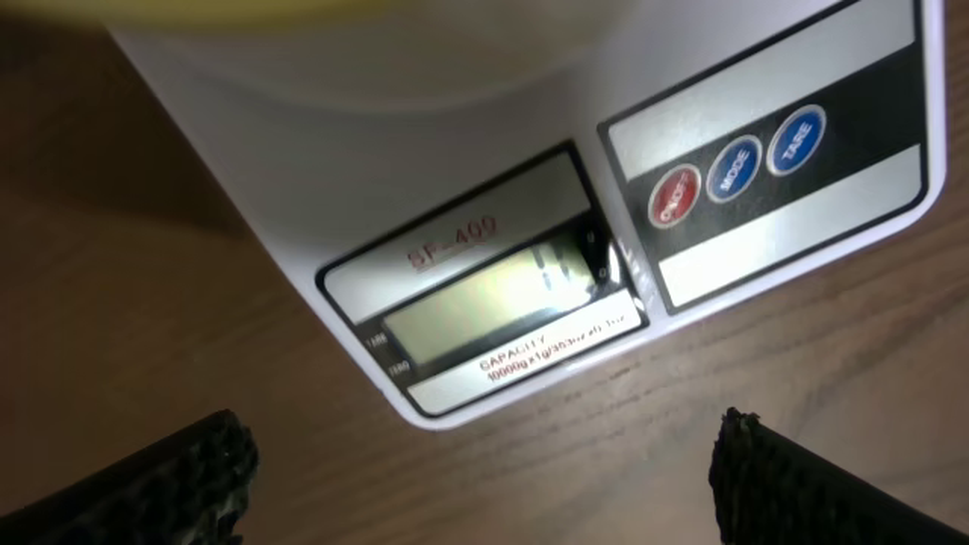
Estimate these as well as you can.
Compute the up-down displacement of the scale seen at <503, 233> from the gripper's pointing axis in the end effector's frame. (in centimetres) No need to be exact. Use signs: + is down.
-3
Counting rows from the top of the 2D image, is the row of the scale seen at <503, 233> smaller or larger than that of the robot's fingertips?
smaller
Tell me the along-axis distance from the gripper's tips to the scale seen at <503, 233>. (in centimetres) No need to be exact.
4
